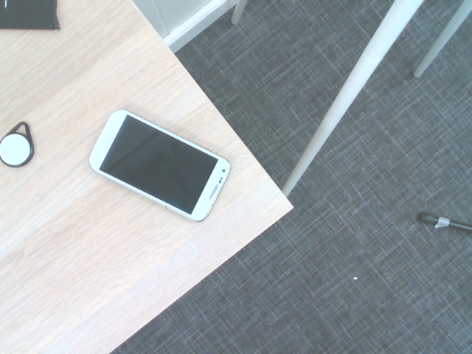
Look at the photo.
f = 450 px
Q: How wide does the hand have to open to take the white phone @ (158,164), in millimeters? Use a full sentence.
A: A grasp on the white phone @ (158,164) requires a jaw opening of about 67 millimeters.
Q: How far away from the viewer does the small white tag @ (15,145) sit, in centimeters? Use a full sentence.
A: The small white tag @ (15,145) is at a depth of 43.9 centimeters.
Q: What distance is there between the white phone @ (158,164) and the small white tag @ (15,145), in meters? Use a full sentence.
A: The Euclidean distance from the white phone @ (158,164) to the small white tag @ (15,145) measures 0.141 meters.
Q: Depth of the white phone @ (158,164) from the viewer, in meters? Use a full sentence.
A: The depth of the white phone @ (158,164) is 0.434 meters.
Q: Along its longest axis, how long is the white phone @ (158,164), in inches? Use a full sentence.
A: At its longest, the white phone @ (158,164) measures roughly 5.1 inches.
